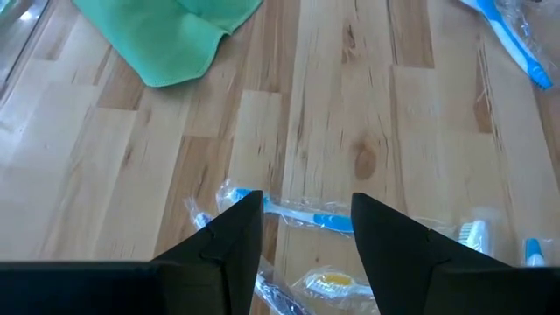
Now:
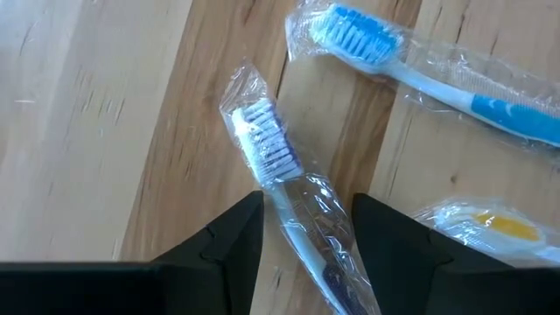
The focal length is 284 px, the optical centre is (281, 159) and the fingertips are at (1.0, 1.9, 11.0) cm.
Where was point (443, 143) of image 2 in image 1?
[307, 242]
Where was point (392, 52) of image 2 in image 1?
[271, 202]
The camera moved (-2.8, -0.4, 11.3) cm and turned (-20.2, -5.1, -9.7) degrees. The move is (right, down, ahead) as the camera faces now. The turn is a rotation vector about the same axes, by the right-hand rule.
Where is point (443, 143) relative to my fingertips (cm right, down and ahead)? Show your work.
Same point in image 1: (307, 242)
Lens distortion: small
With the camera's turn undone = (307, 242) rotated by (20.2, 5.1, 9.7) degrees = (326, 146)
Shift in x = 326 − 443 = -117 px
Pixels from centre = 326 − 281 = 45 px
Depth = (focal length × move right − pixels from centre × move ahead) ÷ shift = (284 × (-2.8) − 45 × 11.3) ÷ (-117) = (-795.2 − 508.5) ÷ (-117) = -1303.7 ÷ (-117) = 11.1 cm
Right of the camera = (x − centre x) × depth ÷ focal length = (443 − 281) × 11.1 ÷ 284 = 6.3 cm
Down from the camera = (y − centre y) × depth ÷ focal length = (143 − 159) × 11.1 ÷ 284 = -0.6 cm
Offset = (right, down, depth) − fingertips = (6.3, -0.6, 11.1) − (1.0, 1.9, 11.0) = (5.3, -2.5, 0.1) cm
Would the fingertips close on that exact spot? no
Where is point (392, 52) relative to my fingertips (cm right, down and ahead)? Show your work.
Same point in image 1: (271, 202)
Lens distortion: small
With the camera's turn undone = (271, 202) rotated by (20.2, 5.1, 9.7) degrees = (298, 101)
Shift in x = 298 − 392 = -94 px
Pixels from centre = 298 − 281 = 17 px
Depth = (focal length × move right − pixels from centre × move ahead) ÷ shift = (284 × (-2.8) − 17 × 11.3) ÷ (-94) = (-795.2 − 192.1) ÷ (-94) = -987.3 ÷ (-94) = 10.5 cm
Right of the camera = (x − centre x) × depth ÷ focal length = (392 − 281) × 10.5 ÷ 284 = 4.1 cm
Down from the camera = (y − centre y) × depth ÷ focal length = (52 − 159) × 10.5 ÷ 284 = -4.0 cm
Offset = (right, down, depth) − fingertips = (4.1, -4.0, 10.5) − (1.0, 1.9, 11.0) = (3.1, -5.9, -0.5) cm
Would the fingertips close on that exact spot? no
